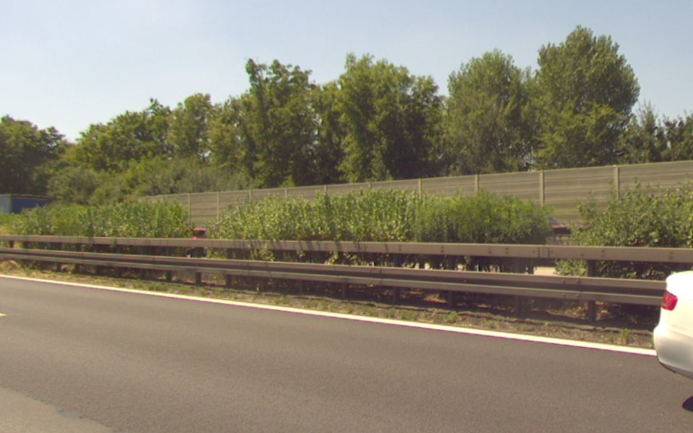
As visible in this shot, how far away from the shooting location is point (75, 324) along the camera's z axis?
1253 cm

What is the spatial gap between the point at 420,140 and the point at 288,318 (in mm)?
36554

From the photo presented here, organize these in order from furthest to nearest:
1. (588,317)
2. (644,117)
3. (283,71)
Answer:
(283,71)
(644,117)
(588,317)

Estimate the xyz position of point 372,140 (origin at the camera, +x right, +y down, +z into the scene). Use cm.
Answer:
(178, -487, 5064)

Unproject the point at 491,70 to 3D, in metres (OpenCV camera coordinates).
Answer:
(9.96, -9.76, 51.48)

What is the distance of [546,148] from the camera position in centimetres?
4823

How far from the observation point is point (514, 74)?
5008 cm

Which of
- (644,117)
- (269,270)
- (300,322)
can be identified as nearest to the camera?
(300,322)

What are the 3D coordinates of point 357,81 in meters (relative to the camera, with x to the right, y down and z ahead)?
(0.82, -8.54, 50.37)

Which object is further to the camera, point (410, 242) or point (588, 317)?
point (410, 242)

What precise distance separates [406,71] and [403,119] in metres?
3.18

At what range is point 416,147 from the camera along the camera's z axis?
48.6 meters

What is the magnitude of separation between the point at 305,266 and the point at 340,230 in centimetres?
92

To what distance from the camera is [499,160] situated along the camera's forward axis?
44171 millimetres

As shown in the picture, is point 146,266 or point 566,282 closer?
point 566,282

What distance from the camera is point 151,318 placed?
12.9m

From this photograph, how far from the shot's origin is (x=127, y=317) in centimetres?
1327

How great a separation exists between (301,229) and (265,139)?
4843 centimetres

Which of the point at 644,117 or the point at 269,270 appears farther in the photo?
the point at 644,117

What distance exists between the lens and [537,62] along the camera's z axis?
49590 mm

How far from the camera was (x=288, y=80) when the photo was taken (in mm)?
62971

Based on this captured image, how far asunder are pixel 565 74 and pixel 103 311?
40.8 meters

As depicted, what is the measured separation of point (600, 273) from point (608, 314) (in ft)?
1.48
